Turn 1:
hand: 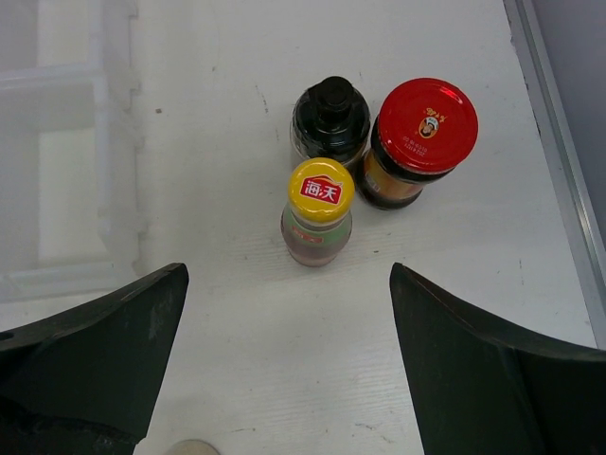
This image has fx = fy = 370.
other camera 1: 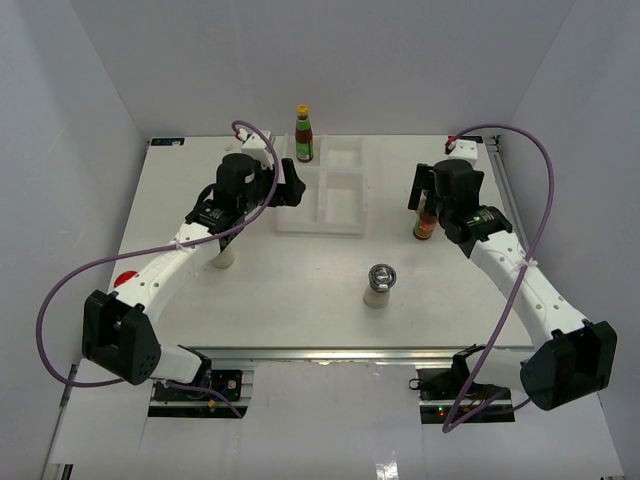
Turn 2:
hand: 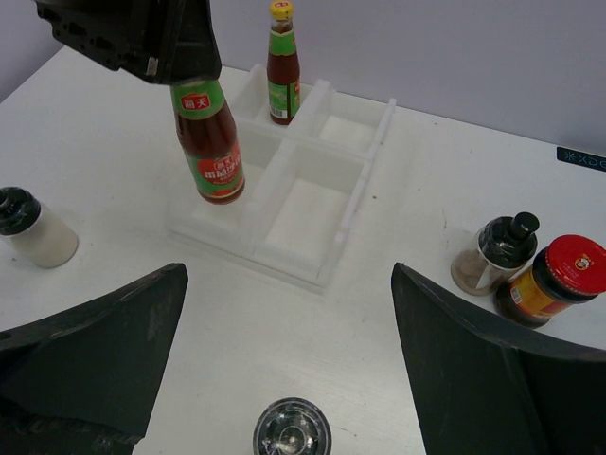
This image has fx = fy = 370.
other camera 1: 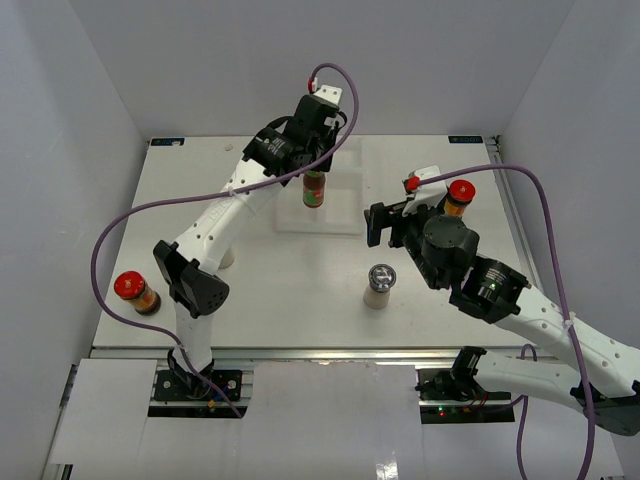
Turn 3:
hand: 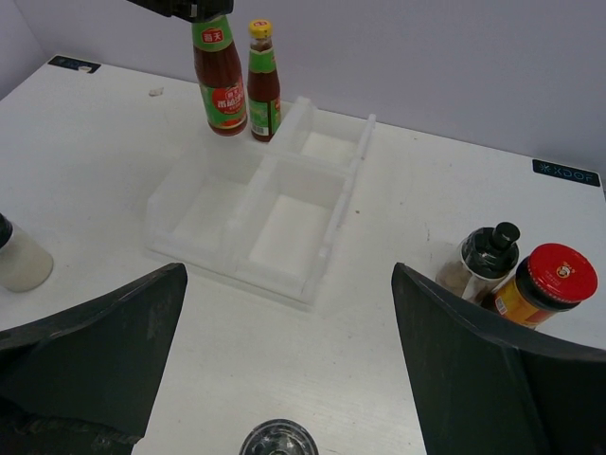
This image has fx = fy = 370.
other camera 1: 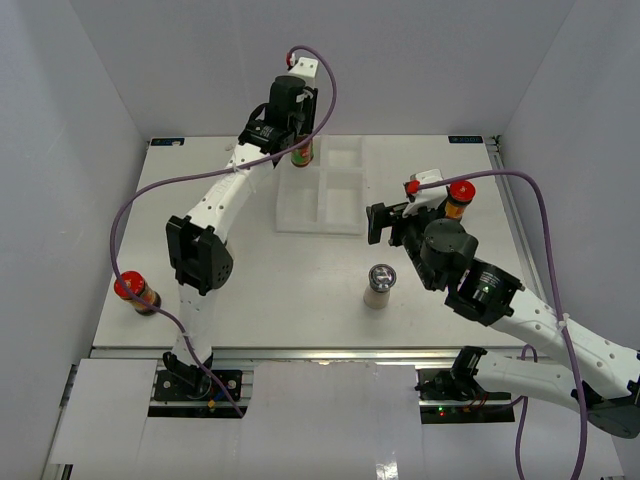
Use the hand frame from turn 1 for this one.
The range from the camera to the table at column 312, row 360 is 349 millimeters.
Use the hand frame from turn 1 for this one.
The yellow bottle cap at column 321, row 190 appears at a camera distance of 179 millimeters.
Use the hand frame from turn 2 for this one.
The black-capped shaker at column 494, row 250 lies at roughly 413 millimeters from the camera.
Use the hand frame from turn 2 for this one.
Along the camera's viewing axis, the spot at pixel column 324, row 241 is 533 millimeters out.
